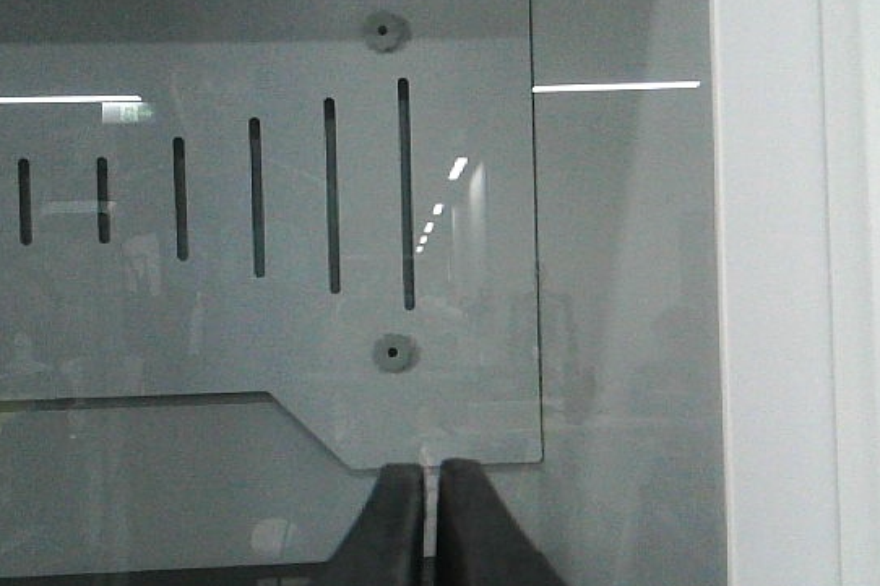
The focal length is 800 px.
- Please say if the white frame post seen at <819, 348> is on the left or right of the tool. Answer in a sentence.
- The white frame post seen at <819, 348> is positioned to the gripper's right.
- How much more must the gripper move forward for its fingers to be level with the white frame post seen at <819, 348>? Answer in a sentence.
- Ignoring sideways offset, the white frame post seen at <819, 348> is ahead of the fingertips along the tool axis by 196 millimeters.
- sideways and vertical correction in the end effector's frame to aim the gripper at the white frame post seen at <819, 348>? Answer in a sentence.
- To center the white frame post seen at <819, 348> on the tool axis, the gripper moves 159 millimeters to the right and 55 millimeters down.
